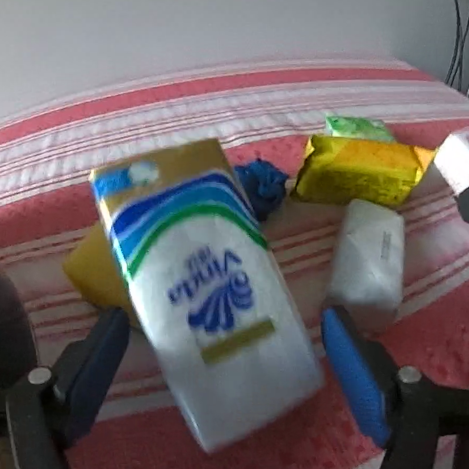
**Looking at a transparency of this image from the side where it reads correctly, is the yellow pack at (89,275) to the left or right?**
Left.

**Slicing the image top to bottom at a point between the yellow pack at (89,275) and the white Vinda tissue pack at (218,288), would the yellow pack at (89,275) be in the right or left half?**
Left.

